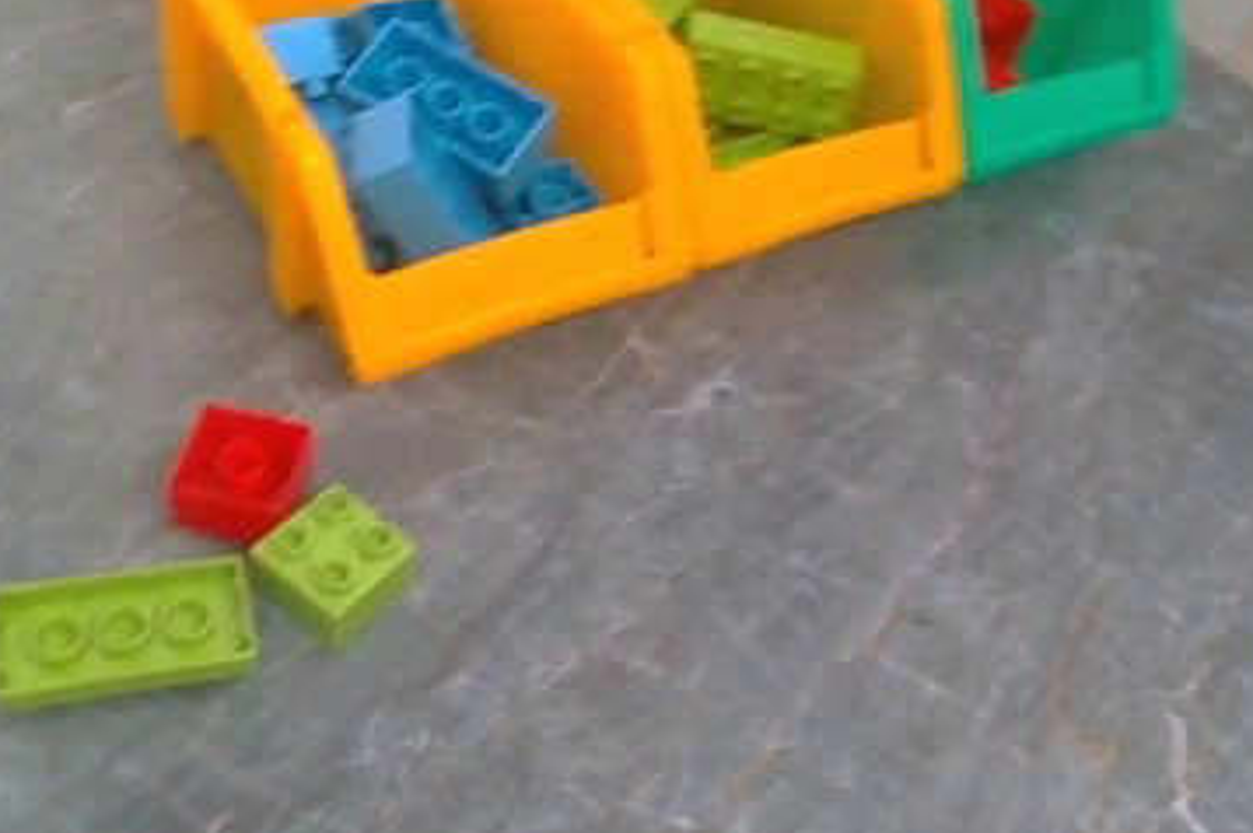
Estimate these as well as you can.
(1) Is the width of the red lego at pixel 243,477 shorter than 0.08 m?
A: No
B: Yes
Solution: B
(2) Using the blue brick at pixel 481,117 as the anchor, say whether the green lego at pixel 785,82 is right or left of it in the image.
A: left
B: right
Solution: B
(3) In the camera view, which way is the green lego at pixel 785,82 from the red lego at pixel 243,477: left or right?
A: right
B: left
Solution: A
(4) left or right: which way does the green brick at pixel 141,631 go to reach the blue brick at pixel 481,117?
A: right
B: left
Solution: A
